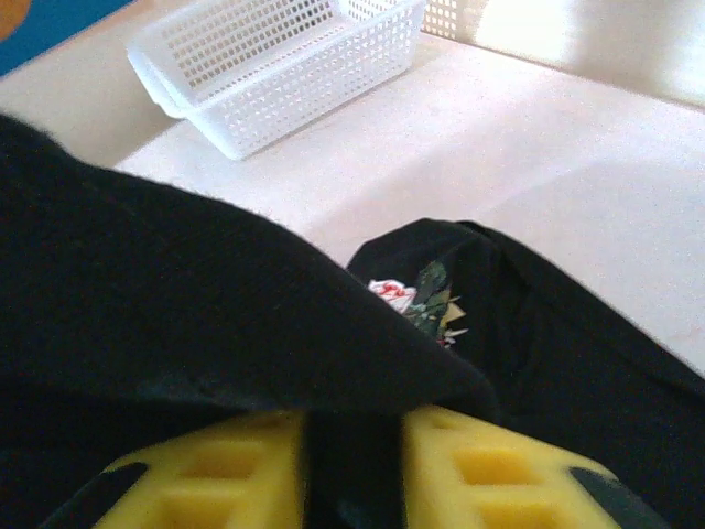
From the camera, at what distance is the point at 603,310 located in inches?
13.11

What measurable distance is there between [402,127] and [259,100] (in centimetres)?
16.8

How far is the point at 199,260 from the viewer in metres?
0.07

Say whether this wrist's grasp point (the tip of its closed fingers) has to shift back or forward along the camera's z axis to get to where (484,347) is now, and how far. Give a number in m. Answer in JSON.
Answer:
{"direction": "forward", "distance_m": 0.202}

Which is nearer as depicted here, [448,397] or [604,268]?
[448,397]

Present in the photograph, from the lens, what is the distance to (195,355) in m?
0.07

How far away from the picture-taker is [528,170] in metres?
0.44

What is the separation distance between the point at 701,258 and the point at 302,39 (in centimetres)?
58.6

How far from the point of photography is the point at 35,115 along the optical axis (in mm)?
553

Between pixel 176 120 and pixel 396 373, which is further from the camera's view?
pixel 176 120

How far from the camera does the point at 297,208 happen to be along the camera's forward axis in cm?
46.9

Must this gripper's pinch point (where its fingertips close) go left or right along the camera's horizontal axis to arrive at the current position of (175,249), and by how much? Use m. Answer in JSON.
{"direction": "left", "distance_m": 0.029}

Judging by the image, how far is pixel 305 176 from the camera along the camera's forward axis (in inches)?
19.50

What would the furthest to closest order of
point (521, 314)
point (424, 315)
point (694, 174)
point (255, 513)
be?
point (694, 174)
point (521, 314)
point (424, 315)
point (255, 513)

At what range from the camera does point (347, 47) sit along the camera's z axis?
0.47 metres

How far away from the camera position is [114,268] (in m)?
0.07

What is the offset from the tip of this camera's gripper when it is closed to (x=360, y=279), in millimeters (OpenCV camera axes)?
(7, -22, 240)

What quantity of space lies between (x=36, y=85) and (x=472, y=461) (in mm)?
678

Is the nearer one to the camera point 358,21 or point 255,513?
point 255,513

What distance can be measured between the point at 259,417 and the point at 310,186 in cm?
42.1

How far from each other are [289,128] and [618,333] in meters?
0.41

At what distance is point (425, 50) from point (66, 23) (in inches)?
18.14

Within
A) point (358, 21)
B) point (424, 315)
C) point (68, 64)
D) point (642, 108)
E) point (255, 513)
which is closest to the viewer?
point (255, 513)

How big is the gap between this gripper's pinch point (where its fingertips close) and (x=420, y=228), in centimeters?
26.1

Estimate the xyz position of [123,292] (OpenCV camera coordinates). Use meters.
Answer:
(-0.034, 0.004, 0.065)

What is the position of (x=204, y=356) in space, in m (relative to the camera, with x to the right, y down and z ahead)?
(-0.022, 0.014, 0.065)

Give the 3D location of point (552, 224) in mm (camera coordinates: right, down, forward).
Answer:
(185, -37, 394)
